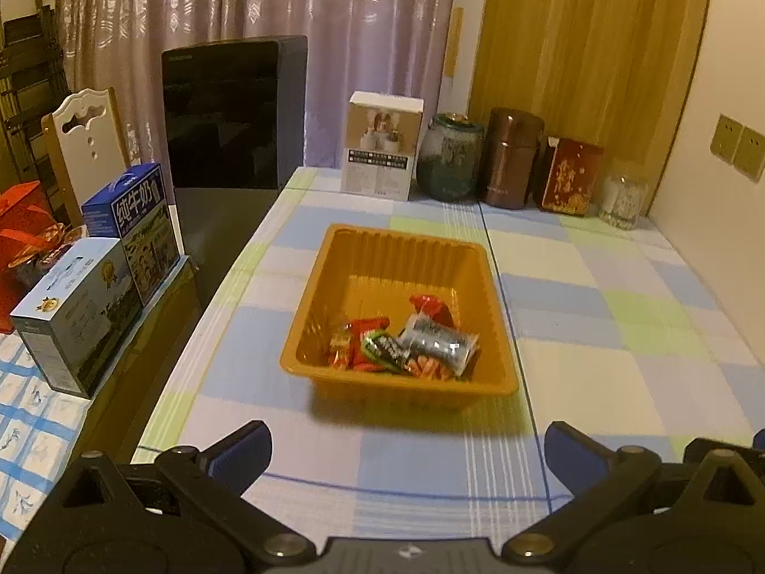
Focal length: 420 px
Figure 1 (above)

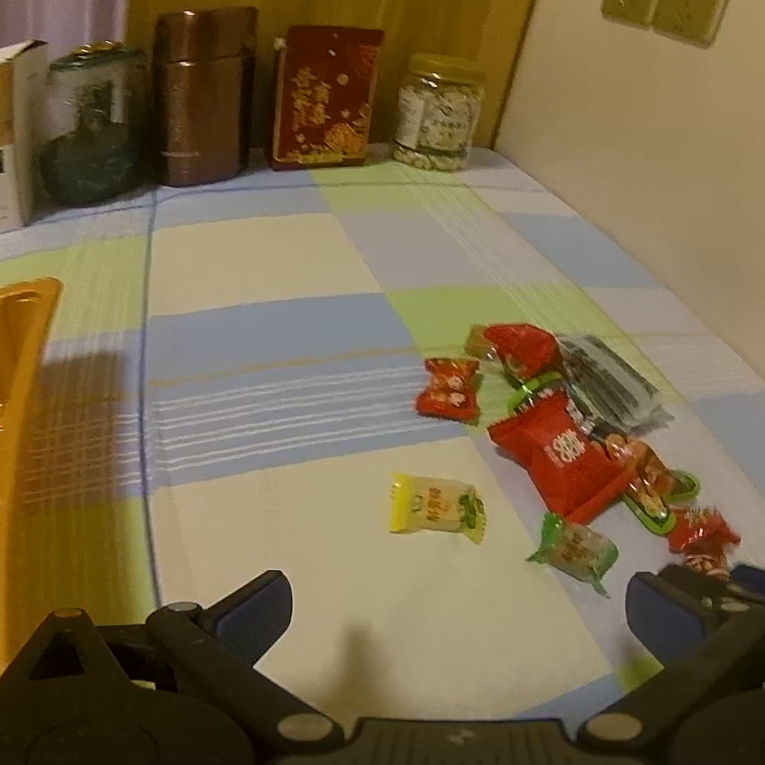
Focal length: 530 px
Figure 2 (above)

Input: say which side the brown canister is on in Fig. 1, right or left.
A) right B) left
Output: A)
